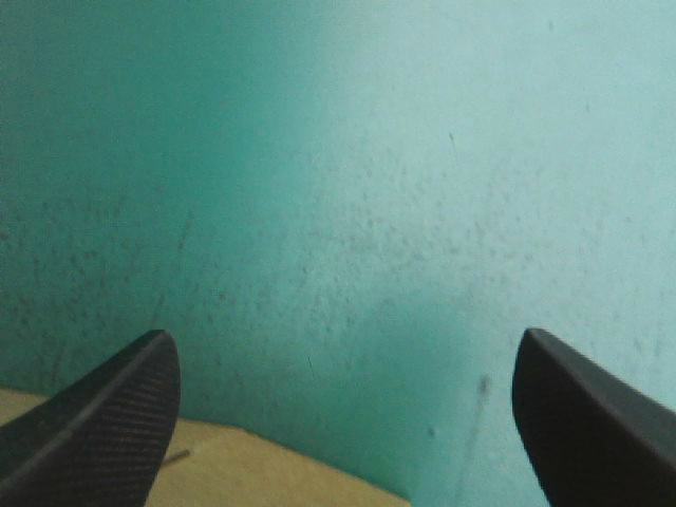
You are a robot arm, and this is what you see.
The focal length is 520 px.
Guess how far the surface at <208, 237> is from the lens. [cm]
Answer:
31.9
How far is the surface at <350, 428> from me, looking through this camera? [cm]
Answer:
29.1
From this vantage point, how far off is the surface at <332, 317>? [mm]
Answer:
301
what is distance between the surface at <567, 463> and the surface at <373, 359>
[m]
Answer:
0.201
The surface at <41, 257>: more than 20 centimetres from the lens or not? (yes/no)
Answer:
yes
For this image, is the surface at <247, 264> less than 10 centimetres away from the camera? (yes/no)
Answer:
no
